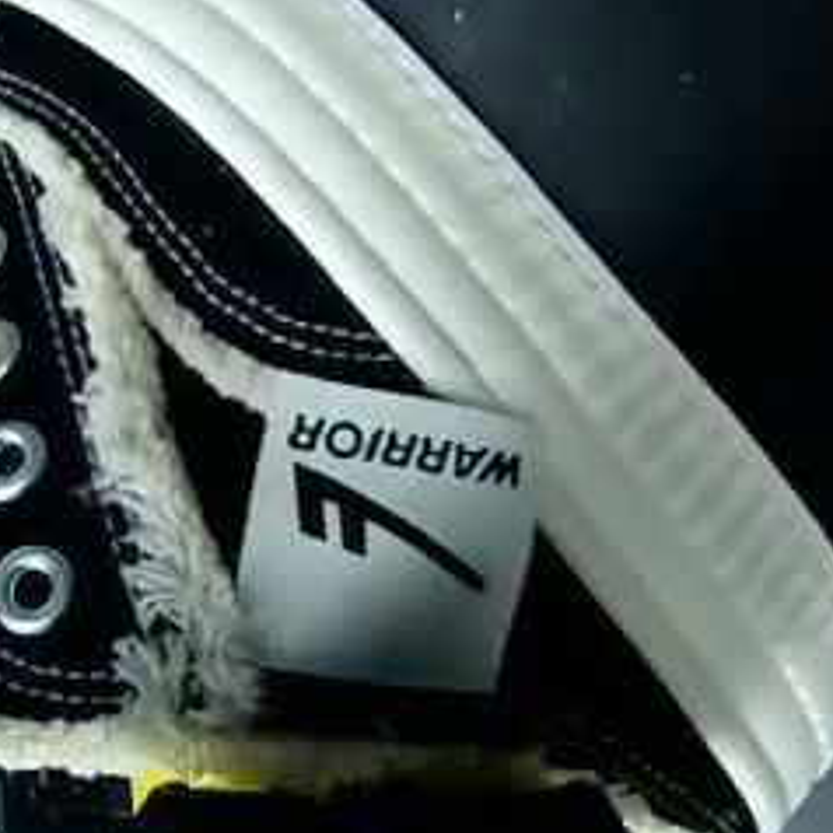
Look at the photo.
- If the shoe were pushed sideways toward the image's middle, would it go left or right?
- right
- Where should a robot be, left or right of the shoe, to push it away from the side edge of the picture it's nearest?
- left
